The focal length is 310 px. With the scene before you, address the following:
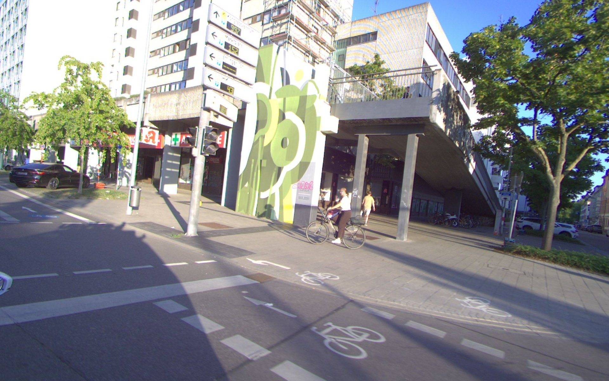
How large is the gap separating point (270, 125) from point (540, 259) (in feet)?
40.4

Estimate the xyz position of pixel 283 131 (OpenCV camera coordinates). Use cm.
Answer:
(-105, -305, 1465)

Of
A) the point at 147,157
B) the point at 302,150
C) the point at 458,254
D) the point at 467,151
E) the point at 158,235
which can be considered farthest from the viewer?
the point at 147,157

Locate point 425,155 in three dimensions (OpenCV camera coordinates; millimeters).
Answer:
(6911, -2432, 18051)

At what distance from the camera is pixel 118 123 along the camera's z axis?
1550 centimetres

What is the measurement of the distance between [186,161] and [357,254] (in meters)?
27.3

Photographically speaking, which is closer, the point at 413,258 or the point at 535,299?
the point at 535,299

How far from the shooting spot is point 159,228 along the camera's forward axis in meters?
10.1

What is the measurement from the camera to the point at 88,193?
1929 centimetres

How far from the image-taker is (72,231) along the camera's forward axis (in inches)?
323

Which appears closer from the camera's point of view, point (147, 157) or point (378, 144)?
point (378, 144)

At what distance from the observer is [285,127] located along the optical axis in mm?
14580

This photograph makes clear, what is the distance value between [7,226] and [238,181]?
12.0 m

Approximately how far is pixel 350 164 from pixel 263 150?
15.4m

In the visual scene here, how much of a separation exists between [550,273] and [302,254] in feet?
25.3

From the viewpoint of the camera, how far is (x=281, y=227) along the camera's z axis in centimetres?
1292

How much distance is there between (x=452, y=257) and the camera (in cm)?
1024

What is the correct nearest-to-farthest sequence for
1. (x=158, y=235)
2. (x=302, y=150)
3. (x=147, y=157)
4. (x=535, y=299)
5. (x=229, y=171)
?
(x=535, y=299) < (x=158, y=235) < (x=302, y=150) < (x=229, y=171) < (x=147, y=157)

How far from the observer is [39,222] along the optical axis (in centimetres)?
883

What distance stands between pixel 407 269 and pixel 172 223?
8146mm

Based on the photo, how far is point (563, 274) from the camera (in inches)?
379

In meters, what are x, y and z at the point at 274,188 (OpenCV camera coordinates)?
(-1.47, -0.50, 14.83)

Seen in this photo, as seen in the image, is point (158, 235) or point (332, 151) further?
point (332, 151)
